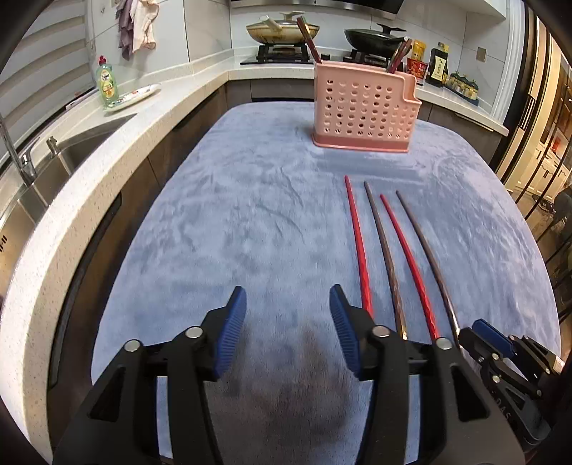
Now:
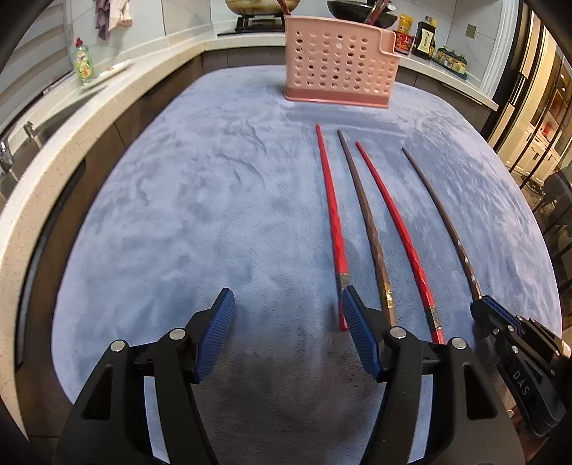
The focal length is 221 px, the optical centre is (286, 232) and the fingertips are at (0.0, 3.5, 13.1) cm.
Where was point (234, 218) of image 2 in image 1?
[279, 271]
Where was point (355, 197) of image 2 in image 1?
[380, 251]
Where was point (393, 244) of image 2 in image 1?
[410, 293]
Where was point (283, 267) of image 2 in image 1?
[322, 314]
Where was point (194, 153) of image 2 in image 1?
[234, 202]
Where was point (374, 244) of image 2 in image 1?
[395, 294]
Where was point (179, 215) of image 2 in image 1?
[228, 265]
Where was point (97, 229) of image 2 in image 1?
[141, 268]
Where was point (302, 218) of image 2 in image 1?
[337, 272]
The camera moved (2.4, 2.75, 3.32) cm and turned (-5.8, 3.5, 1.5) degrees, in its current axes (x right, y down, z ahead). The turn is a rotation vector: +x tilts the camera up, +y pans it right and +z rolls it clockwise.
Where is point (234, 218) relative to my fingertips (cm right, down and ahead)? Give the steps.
In image 1: (279, 271)
Lens distortion: small
Corrected for the turn = (279, 271) rotated by (5.8, -3.5, -1.5) degrees = (266, 249)
Parallax in x = 266 - 234 = 32 px
Pixels from centre = 266 - 286 = -20 px
Depth = (focal length · move right - pixels from centre · move ahead) / parallax = (221 · 2.4 - (-20) · 3.32) / 32 = (530.4 - (-66.4)) / 32 = 596.8 / 32 = 18.6 cm
Right of the camera = (x - centre x) · depth / focal length = (234 - 286) · 18.6 / 221 = -4.4 cm
Down from the camera = (y - centre y) · depth / focal length = (218 - 232) · 18.6 / 221 = -1.2 cm
Offset = (right, down, depth) - fingertips = (-4.4, -1.2, 18.6) - (0.0, 3.5, 13.1) = (-4.4, -4.7, 5.5) cm
Between the fingers? no
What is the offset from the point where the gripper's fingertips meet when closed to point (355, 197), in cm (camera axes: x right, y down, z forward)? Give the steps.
In image 1: (380, 251)
Lens distortion: too large to triangulate
Depth ≈ 19.4 cm
Right of the camera ≈ 6.4 cm
Down from the camera ≈ -3.2 cm
Offset = (right, down, depth) - fingertips = (6.4, -3.2, 19.4) - (0.0, 3.5, 13.1) = (6.4, -6.7, 6.3) cm
Between the fingers? no
